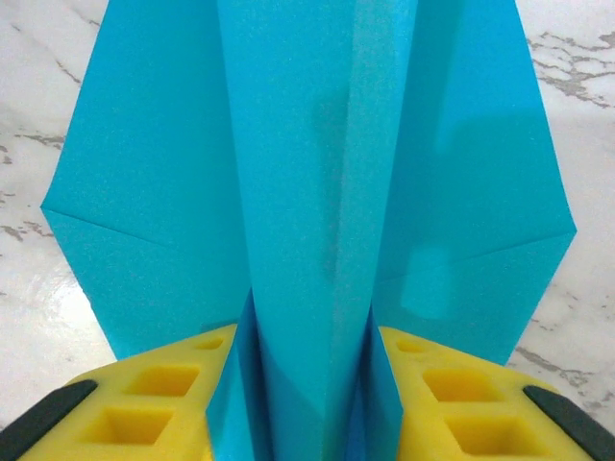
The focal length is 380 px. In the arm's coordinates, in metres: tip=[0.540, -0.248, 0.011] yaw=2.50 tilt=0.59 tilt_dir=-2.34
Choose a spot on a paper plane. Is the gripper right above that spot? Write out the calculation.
Paper plane: pixel (307, 192)
Going straight down, the gripper lands at: (310, 346)
Offset right in the image ≈ -0.002 m
Offset up in the image ≈ 0.033 m
Image right, in the arm's axes = (cos(yaw), sin(yaw)) = (cos(2.50), sin(2.50)) = (-0.801, 0.598)
Image up, in the arm's axes = (-sin(yaw), cos(yaw)) = (-0.598, -0.801)
Move = offset right × image right + offset up × image up = -0.002 × (-0.801, 0.598) + 0.033 × (-0.598, -0.801) = (-0.018, -0.028) m
Goal = tip + move = (0.540, -0.248) + (-0.018, -0.028) = (0.522, -0.276) m
Distance to move = √((-0.018)² + (-0.028)²) = 0.033 m
Lined up (within 0.02 m)? 0.033 ≥ 0.02, so no
